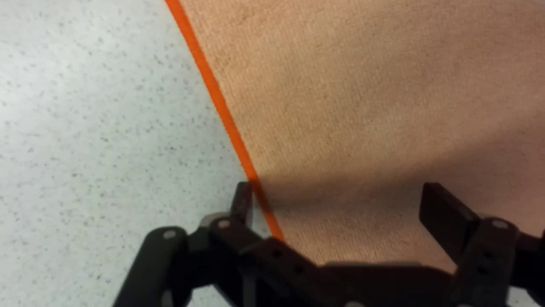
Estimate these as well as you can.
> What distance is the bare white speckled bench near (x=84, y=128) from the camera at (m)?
Around 0.158 meters.
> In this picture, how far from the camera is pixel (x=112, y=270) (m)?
I'd say 0.186 meters.
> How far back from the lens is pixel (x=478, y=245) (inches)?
3.8 inches or so.
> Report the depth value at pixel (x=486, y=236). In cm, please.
Its depth is about 10.5 centimeters.
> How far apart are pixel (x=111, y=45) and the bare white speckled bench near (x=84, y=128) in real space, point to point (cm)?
Around 4.4 centimeters.
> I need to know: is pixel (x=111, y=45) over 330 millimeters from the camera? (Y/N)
N.
